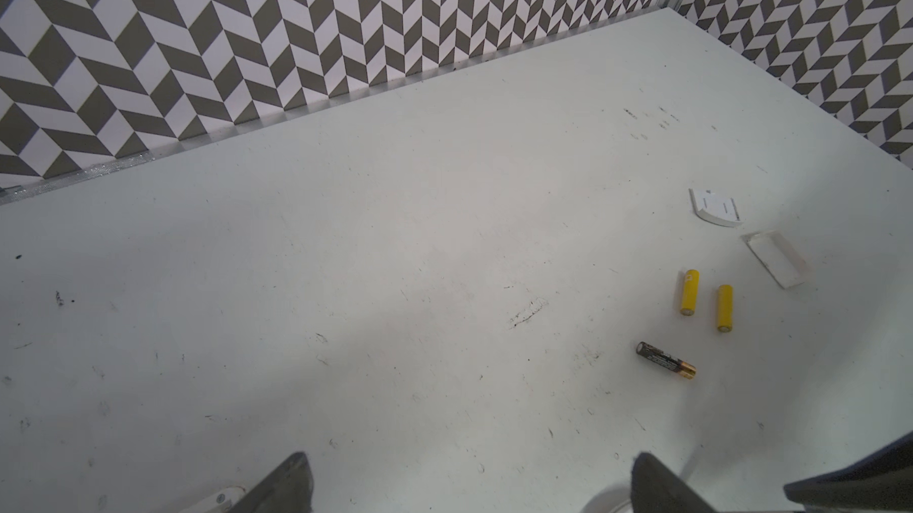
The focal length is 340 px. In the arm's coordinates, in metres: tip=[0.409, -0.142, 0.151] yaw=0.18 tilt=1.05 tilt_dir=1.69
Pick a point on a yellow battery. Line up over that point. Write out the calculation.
Yellow battery: pixel (689, 292)
Where the gripper would land: (441, 497)
Offset right in the picture ≈ 0.214 m
Offset up in the picture ≈ 0.143 m
Picture right, in the arm's axes = (cos(yaw), sin(yaw)) = (cos(0.18), sin(0.18)) = (0.984, 0.179)
Picture up, in the arm's axes = (-sin(yaw), cos(yaw)) = (-0.179, 0.984)
Move = offset right × picture right + offset up × picture up = 0.214 × (0.984, 0.179) + 0.143 × (-0.179, 0.984) = (0.185, 0.179) m
Target = tip + move = (0.409, -0.142) + (0.185, 0.179) = (0.594, 0.037) m
Distance to move = √(0.185² + 0.179²) = 0.257 m
Lined up already (within 0.02 m)? 0.257 ≥ 0.02, so no
